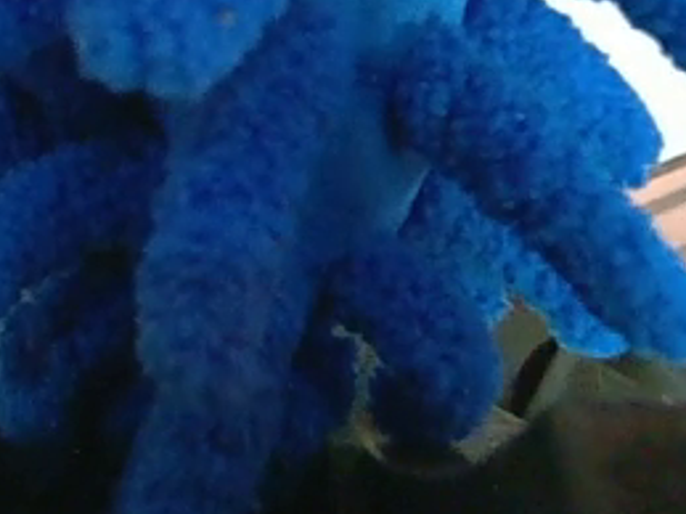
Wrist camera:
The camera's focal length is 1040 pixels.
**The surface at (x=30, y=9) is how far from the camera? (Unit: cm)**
7.0 cm from the camera.

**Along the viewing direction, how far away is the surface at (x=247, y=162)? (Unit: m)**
The camera is 0.073 m from the surface at (x=247, y=162).

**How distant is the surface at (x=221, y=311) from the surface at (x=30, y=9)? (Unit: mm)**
Estimated: 25 mm.

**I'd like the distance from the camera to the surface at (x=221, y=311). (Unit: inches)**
Maybe 2.8 in.

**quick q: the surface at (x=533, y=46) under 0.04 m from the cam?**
no

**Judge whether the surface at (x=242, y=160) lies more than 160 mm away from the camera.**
no

